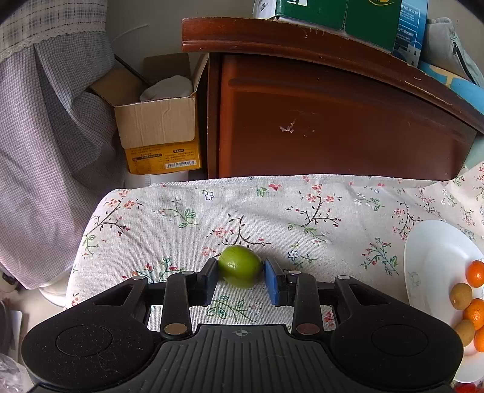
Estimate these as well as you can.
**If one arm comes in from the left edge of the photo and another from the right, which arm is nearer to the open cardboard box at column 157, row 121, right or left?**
left

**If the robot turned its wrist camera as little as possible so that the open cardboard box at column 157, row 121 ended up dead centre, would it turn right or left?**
left

